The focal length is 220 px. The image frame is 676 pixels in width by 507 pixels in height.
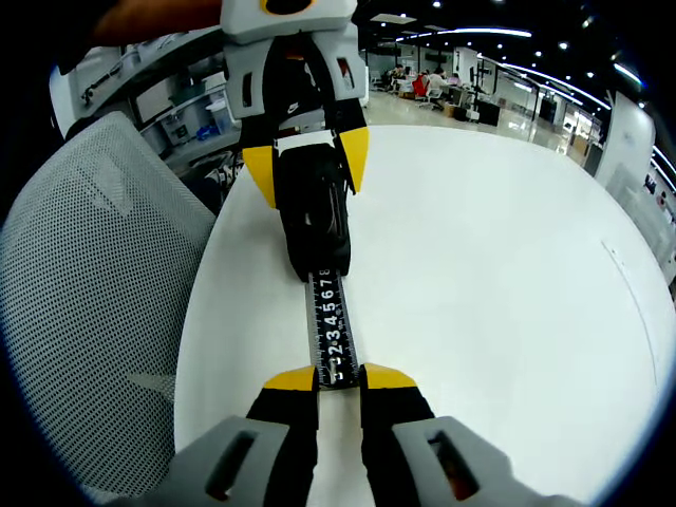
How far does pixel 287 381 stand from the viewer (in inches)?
3.32

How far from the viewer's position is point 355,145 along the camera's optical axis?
0.136 meters

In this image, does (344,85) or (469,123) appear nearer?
(344,85)

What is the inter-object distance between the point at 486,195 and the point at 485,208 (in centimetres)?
3.4

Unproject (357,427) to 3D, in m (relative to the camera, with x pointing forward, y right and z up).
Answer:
(0.100, 0.009, -0.093)

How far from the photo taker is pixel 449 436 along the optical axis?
4.6 centimetres

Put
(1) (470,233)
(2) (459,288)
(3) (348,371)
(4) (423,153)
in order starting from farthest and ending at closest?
(4) (423,153)
(1) (470,233)
(2) (459,288)
(3) (348,371)

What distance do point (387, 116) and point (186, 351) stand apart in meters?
3.775

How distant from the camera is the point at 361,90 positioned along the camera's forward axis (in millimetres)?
114

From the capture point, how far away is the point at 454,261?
172mm

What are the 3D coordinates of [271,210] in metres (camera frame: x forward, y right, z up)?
(0.240, -0.079, 0.057)

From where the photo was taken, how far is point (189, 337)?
0.462 ft

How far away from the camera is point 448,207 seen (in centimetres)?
22.2

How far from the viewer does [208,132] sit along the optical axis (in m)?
0.830

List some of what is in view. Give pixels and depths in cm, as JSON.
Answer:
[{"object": "blade", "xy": [329, 329], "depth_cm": 13.1}]

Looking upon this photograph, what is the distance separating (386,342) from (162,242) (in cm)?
23.0

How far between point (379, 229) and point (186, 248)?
8.32 inches

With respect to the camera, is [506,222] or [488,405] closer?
[488,405]
